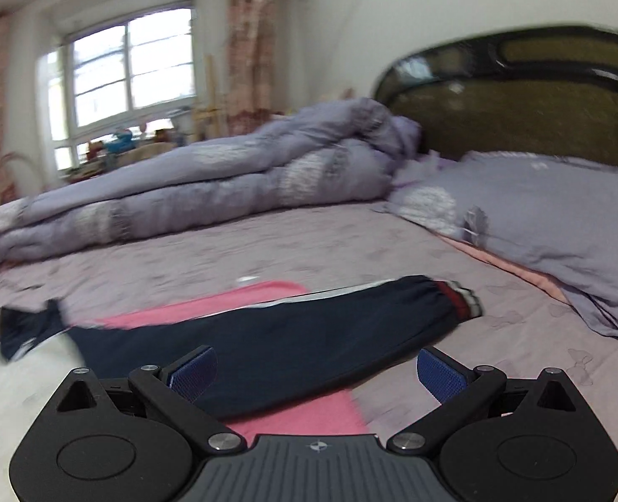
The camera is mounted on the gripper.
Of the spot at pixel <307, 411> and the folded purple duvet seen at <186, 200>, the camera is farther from the folded purple duvet seen at <186, 200>.
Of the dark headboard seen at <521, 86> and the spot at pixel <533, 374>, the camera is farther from the dark headboard seen at <521, 86>.
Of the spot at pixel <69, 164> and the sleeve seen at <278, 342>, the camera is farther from the spot at pixel <69, 164>.
